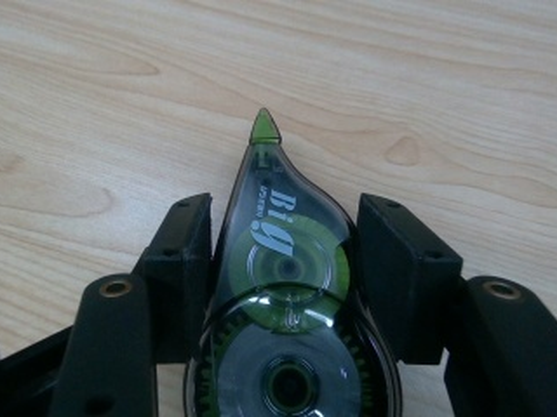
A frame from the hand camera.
Any tape roller in view? Reply YES or NO.
YES
Determine the distance from point (462, 235) to point (488, 289). Use inches. Number only.
2.5
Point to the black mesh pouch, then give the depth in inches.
Not in view
